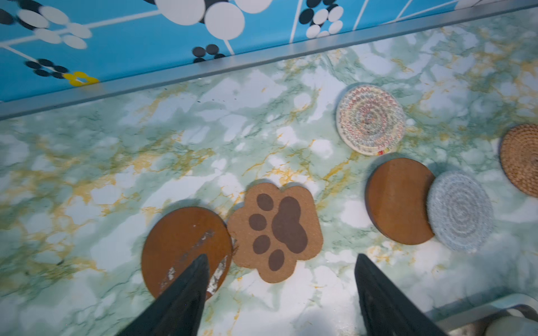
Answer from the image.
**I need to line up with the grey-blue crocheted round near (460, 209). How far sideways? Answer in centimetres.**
25.3 cm right

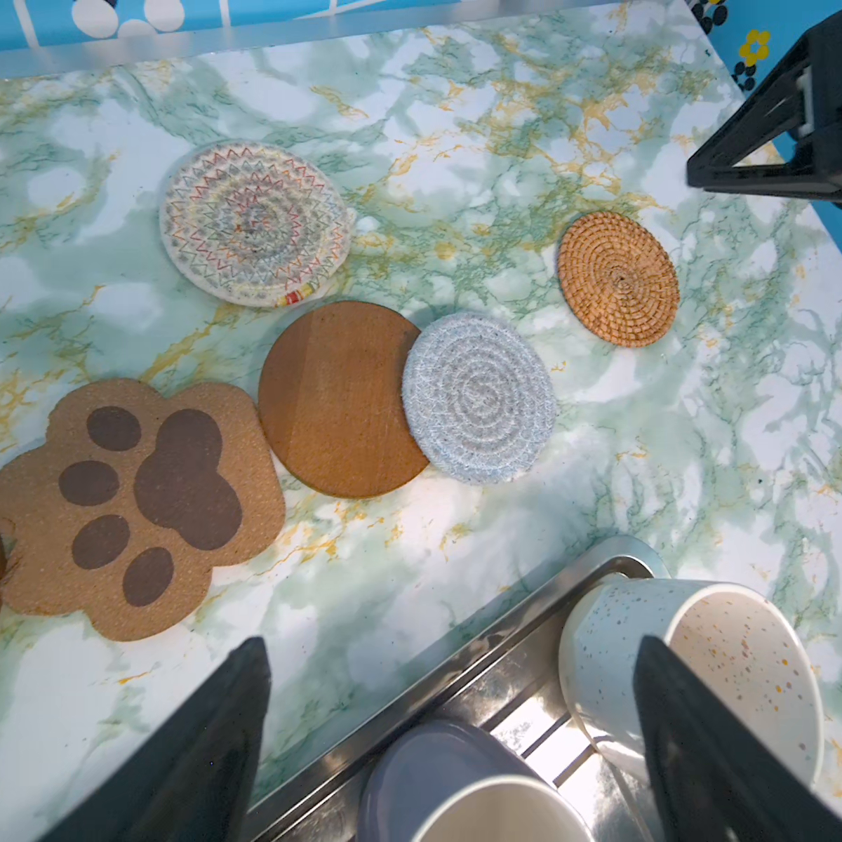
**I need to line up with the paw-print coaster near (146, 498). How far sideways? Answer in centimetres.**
14.4 cm left

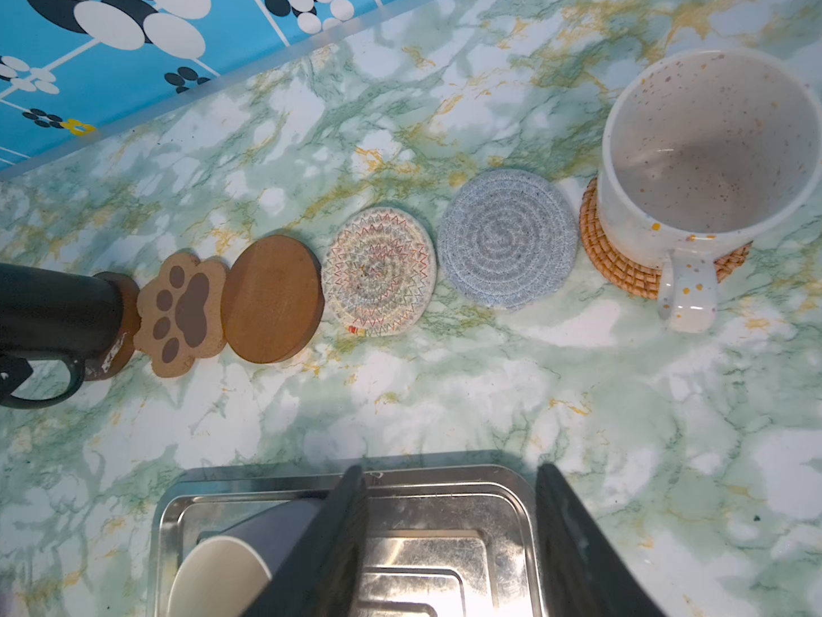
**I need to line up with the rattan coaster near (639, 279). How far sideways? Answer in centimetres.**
13.5 cm right

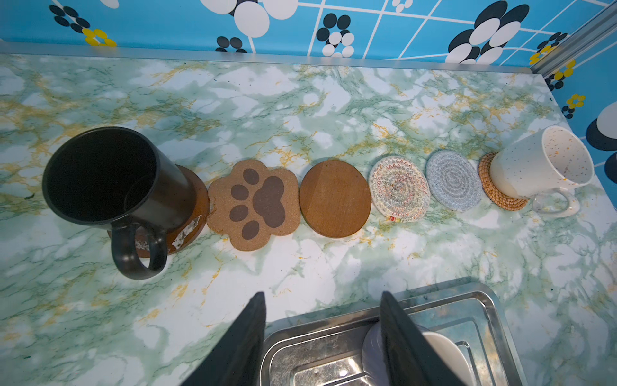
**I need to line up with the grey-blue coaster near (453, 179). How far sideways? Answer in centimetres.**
23.2 cm right

